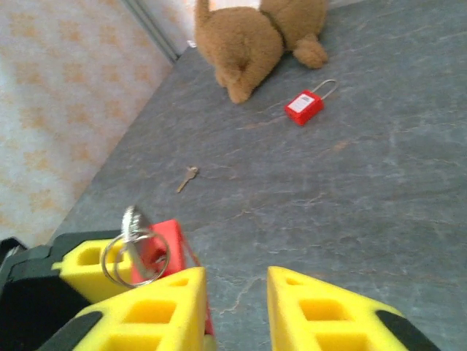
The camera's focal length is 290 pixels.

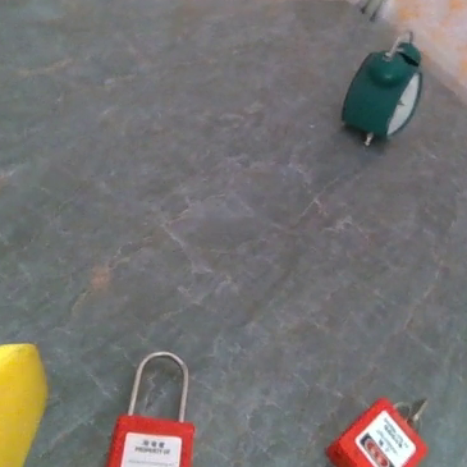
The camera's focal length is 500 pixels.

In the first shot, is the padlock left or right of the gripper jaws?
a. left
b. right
b
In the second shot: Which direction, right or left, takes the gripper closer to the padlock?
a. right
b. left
b
